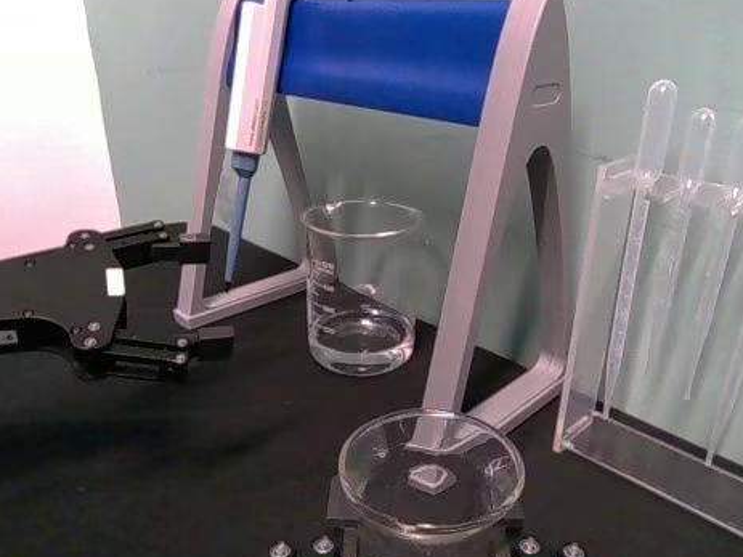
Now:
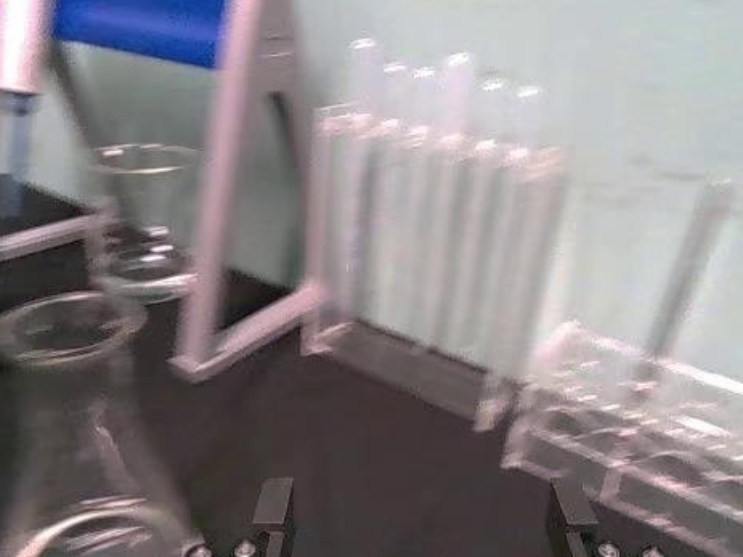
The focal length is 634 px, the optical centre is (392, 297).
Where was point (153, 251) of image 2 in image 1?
[370, 317]
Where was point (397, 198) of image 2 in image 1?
[673, 268]
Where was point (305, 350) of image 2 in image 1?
[559, 445]
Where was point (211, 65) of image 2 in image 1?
[466, 118]
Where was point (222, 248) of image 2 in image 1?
[472, 331]
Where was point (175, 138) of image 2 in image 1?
[393, 194]
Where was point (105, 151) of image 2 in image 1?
[326, 209]
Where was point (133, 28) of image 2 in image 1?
[373, 80]
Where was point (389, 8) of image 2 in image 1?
[677, 40]
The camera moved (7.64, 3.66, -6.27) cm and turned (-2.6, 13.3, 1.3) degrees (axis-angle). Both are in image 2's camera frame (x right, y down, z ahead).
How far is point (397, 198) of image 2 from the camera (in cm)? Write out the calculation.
Match in image 1: (673, 268)
Lens distortion: small
Without the rotation = (673, 268) rotated by (2.6, -13.3, -1.3) degrees = (510, 238)
Shift in x = 510 - 397 = 113 px
Pixels from centre = 510 - 392 = 118 px
Depth = (focal length · move right - pixels from centre · move ahead) / shift = (634 · 7.64 - 118 · (-6.27)) / 113 = (4843.76 - (-739.86)) / 113 = 5583.62 / 113 = 49.4 cm
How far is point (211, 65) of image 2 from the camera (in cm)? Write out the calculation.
Match in image 1: (466, 118)
Lens distortion: small
Without the rotation = (466, 118) rotated by (2.6, -13.3, -1.3) degrees = (314, 86)
Shift in x = 314 - 211 = 103 px
Pixels from centre = 314 - 392 = -78 px
Depth = (focal length · move right - pixels from centre · move ahead) / shift = (634 · 7.64 - (-78) · (-6.27)) / 103 = (4843.76 - 489.06) / 103 = 4354.7 / 103 = 42.3 cm
